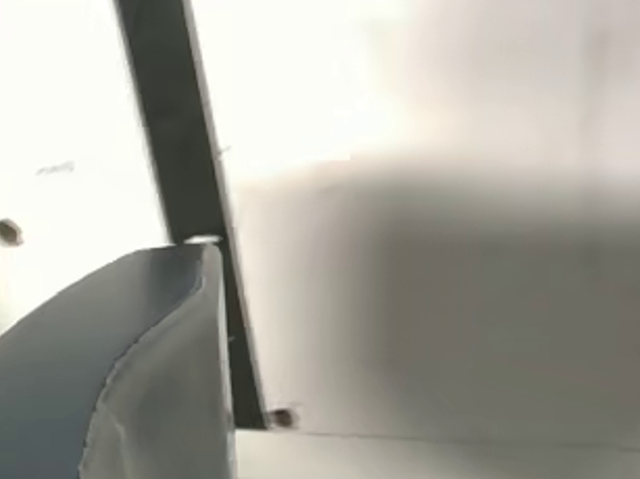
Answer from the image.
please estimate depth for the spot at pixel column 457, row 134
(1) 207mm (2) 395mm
(1)
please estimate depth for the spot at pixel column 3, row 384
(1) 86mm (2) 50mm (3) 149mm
(1)
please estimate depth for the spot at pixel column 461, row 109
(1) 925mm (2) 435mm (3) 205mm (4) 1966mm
(3)
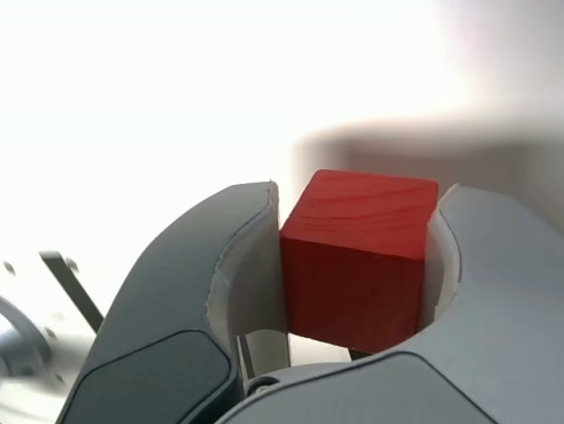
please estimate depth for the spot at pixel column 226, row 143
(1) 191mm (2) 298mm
(1)
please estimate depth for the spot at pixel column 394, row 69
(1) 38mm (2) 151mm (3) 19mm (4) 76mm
(2)
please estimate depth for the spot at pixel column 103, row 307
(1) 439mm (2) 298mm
(2)
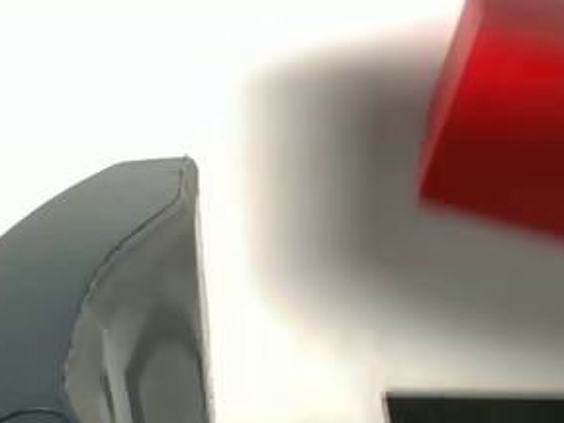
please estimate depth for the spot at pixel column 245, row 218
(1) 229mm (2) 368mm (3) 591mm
(1)
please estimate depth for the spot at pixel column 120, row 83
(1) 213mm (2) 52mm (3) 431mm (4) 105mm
(1)
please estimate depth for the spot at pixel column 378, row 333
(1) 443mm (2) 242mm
(2)
